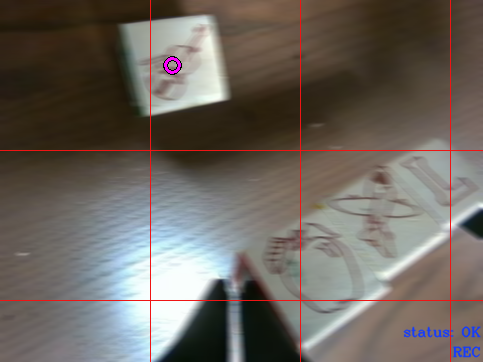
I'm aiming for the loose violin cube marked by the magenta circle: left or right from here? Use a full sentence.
Relative to my fingers, the loose violin cube marked by the magenta circle is on my left.
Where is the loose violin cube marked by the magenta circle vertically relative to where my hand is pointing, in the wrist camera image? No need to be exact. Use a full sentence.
In the end effector frame, the vertical misalignment between the approach axis and the loose violin cube marked by the magenta circle is 6 cm up.
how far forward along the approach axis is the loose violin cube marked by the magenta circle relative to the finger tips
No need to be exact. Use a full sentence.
Looking down the gripper's axis, the fingertips are behind the loose violin cube marked by the magenta circle by 5 cm.
